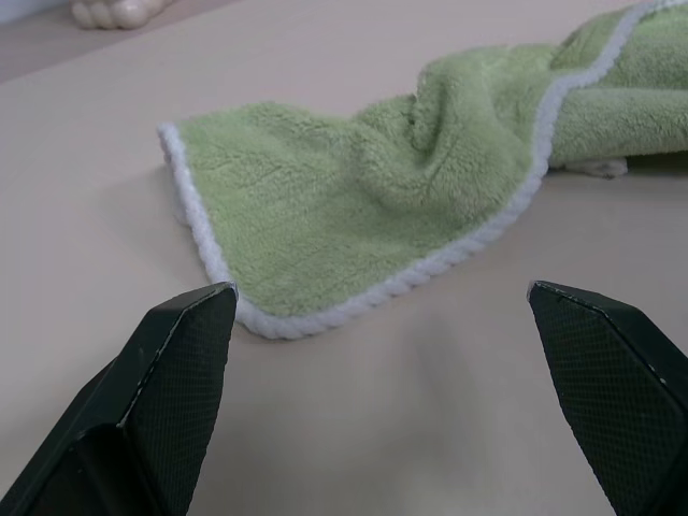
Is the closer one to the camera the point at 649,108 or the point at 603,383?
the point at 603,383

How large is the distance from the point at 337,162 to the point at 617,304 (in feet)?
0.431

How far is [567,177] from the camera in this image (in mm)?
186

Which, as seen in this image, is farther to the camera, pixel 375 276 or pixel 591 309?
pixel 375 276

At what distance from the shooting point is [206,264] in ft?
0.580

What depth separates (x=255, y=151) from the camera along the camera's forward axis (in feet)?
0.641

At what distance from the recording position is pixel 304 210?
0.183 meters

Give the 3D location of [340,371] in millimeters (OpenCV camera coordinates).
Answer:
(-1, 38, 145)

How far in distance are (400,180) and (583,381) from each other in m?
0.107

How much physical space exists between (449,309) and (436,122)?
7.8cm

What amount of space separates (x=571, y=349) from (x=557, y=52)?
7.95 inches

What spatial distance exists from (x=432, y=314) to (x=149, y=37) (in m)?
0.402

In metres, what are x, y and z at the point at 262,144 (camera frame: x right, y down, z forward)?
(-0.038, -0.054, 0.197)

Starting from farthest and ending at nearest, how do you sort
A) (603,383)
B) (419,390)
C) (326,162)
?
(326,162) → (419,390) → (603,383)

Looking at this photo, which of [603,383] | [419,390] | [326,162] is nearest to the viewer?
[603,383]

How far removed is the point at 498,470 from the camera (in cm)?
11.5

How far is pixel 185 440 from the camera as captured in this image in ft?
0.234

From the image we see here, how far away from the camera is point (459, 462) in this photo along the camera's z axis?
0.119 meters

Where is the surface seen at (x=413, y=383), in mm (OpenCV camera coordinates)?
(23, 40, 139)

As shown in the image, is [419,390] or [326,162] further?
[326,162]

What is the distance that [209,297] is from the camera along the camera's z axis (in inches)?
3.44

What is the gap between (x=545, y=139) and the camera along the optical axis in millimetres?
171

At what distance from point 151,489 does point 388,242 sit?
0.127 meters
